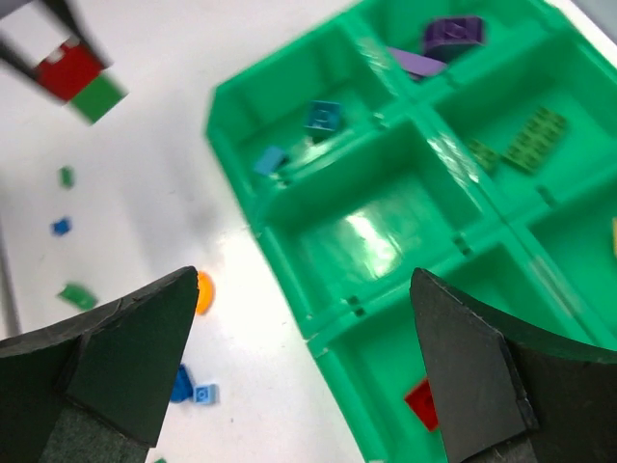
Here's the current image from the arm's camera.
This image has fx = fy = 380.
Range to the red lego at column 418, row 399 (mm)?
305
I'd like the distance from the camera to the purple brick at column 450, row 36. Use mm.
362
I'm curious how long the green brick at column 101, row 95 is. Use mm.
29
